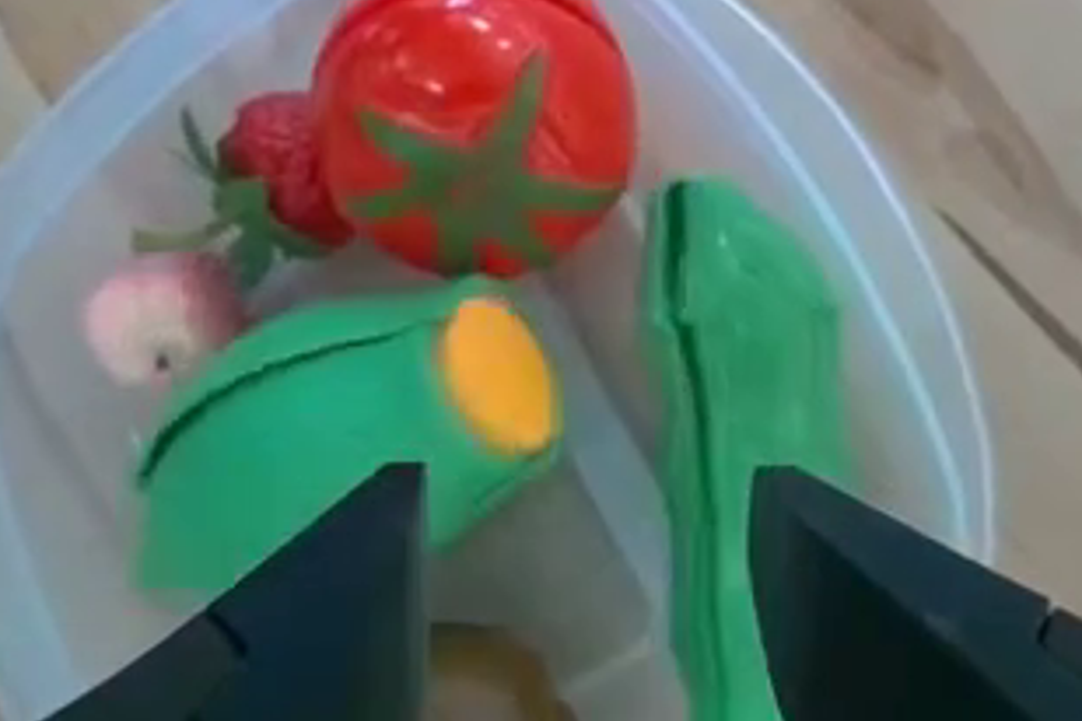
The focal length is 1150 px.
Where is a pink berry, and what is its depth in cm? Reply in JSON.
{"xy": [148, 323], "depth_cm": 21.5}
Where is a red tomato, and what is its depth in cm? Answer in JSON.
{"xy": [474, 106], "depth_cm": 17.4}
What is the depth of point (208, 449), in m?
0.193
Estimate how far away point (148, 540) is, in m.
0.201
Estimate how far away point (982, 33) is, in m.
0.199
